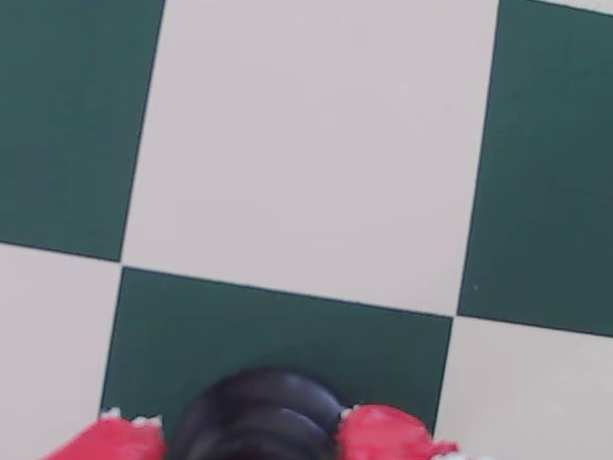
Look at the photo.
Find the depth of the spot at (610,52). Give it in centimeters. 14.0 centimeters
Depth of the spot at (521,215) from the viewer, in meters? 0.138 meters
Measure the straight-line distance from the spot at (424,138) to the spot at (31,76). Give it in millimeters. 45 millimeters
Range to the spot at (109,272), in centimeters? 13.7 centimeters
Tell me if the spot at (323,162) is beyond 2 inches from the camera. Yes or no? yes
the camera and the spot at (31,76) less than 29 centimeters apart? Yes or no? yes
